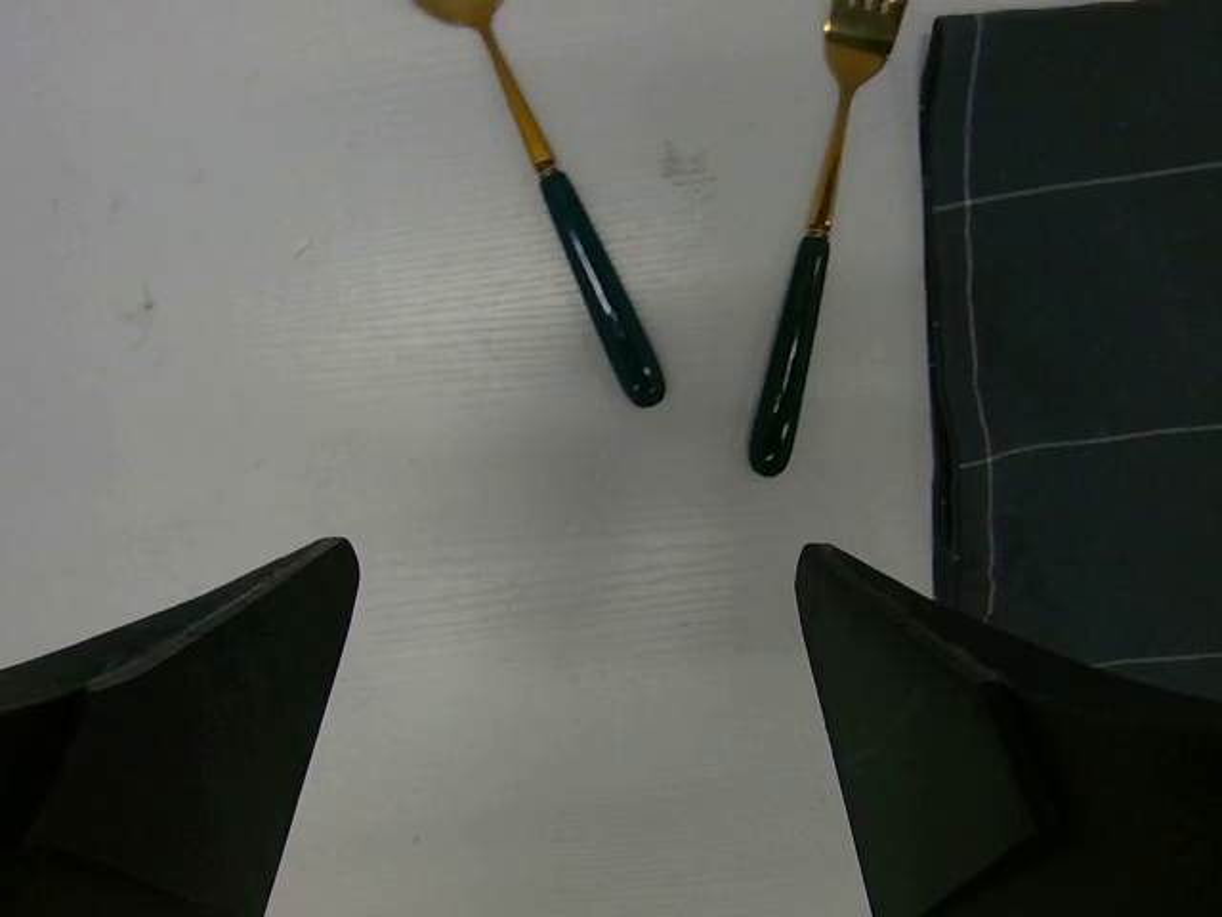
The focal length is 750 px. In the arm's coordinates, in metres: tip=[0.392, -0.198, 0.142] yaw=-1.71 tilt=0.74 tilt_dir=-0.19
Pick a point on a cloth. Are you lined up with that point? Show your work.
Cloth: pixel (1072, 123)
Spot straight below the gripper: (573, 470)
Gap right in the image: about 0.165 m
Gap up in the image: about 0.119 m
Image right, in the arm's axes = (cos(yaw), sin(yaw)) = (cos(-1.71), sin(-1.71)) = (-0.139, -0.990)
Image up, in the arm's axes = (-sin(yaw), cos(yaw)) = (0.990, -0.139)
Move = gap right * image right + gap up * image up = 0.165 * (-0.139, -0.990) + 0.119 * (0.990, -0.139) = (0.095, -0.180) m
Goal = tip + move = (0.392, -0.198) + (0.095, -0.180) = (0.487, -0.378) m
Length of the move = sqrt(0.095^2 + (-0.180)^2) = 0.204 m
Lined up (within 0.02 m)? 0.204 >= 0.02, so no
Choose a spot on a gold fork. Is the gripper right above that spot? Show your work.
Gold fork: pixel (846, 39)
Spot straight below the gripper: (573, 470)
Gap right in the image: about 0.090 m
Gap up in the image: about 0.145 m
Image right, in the arm's axes = (cos(yaw), sin(yaw)) = (cos(-1.71), sin(-1.71)) = (-0.139, -0.990)
Image up, in the arm's axes = (-sin(yaw), cos(yaw)) = (0.990, -0.139)
Move = gap right * image right + gap up * image up = 0.090 * (-0.139, -0.990) + 0.145 * (0.990, -0.139) = (0.131, -0.109) m
Goal = tip + move = (0.392, -0.198) + (0.131, -0.109) = (0.523, -0.307) m
Length of the move = sqrt(0.131^2 + (-0.109)^2) = 0.170 m
Lined up (within 0.02 m)? 0.170 >= 0.02, so no
